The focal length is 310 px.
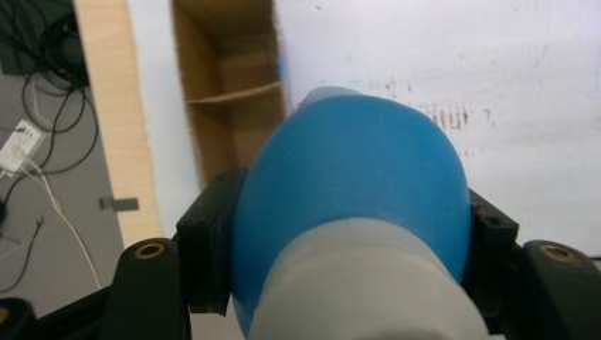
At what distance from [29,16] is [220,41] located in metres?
1.149

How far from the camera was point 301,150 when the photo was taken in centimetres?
7.6

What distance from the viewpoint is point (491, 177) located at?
0.471 m

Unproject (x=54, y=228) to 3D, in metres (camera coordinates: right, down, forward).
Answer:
(-0.987, 0.234, 1.222)

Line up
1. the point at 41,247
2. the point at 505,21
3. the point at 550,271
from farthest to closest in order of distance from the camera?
1. the point at 41,247
2. the point at 505,21
3. the point at 550,271

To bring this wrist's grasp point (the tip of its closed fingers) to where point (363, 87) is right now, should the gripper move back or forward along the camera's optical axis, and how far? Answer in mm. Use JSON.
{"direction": "forward", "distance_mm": 341}

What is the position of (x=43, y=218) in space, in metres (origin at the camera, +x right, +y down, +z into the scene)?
(-1.027, 0.193, 1.216)

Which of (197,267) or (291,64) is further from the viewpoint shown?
(291,64)

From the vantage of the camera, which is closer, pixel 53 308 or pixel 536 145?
pixel 536 145

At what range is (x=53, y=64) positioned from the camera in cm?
111.1

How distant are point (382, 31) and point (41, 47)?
127.5cm

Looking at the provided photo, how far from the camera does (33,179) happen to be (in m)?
1.190

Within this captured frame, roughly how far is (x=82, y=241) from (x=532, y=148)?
58.39 inches

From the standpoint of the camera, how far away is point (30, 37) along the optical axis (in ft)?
3.638

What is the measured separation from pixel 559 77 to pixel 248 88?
1.487 ft

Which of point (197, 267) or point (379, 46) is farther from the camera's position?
point (379, 46)

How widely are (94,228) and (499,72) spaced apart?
1.409 metres

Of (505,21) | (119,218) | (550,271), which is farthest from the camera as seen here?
(119,218)

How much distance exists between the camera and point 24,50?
1.115 meters

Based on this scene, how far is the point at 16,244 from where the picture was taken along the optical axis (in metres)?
1.235

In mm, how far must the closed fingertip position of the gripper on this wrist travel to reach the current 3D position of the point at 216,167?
272

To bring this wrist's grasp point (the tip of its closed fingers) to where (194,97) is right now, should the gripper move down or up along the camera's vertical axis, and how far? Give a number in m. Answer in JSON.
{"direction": "up", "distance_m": 0.086}

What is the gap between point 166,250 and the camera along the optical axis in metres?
0.069

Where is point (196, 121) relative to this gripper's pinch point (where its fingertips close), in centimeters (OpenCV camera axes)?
(-11.7, -5.8, 20.3)

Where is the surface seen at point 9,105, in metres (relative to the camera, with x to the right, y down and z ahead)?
(-1.092, -0.243, 1.144)

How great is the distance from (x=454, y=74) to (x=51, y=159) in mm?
1394

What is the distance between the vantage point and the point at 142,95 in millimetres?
474
